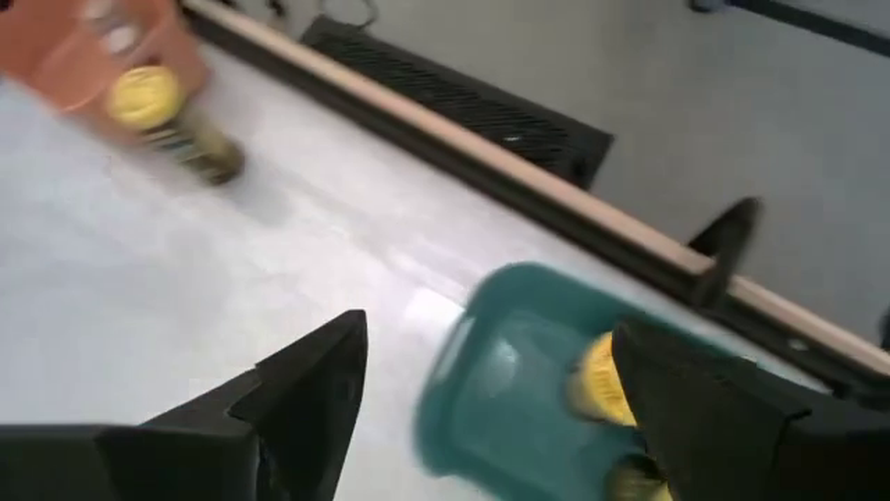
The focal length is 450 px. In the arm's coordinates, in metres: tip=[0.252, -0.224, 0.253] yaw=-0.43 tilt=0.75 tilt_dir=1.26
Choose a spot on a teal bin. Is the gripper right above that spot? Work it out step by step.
Teal bin: at (515, 362)
Going straight down, the gripper lands at: (500, 398)
Gap right in the image ~ 0.012 m
Gap up in the image ~ 0.026 m
Image right, in the arm's axes = (cos(yaw), sin(yaw)) = (cos(-0.43), sin(-0.43)) = (0.909, -0.417)
Image up, in the arm's axes = (-sin(yaw), cos(yaw)) = (0.417, 0.909)
Move = gap right * image right + gap up * image up = 0.012 * (0.909, -0.417) + 0.026 * (0.417, 0.909) = (0.022, 0.019) m
Goal = tip + move = (0.252, -0.224) + (0.022, 0.019) = (0.274, -0.205) m
Distance to move = sqrt(0.022**2 + 0.019**2) = 0.029 m
Lined up (within 0.02 m)? 0.029 >= 0.02, so no
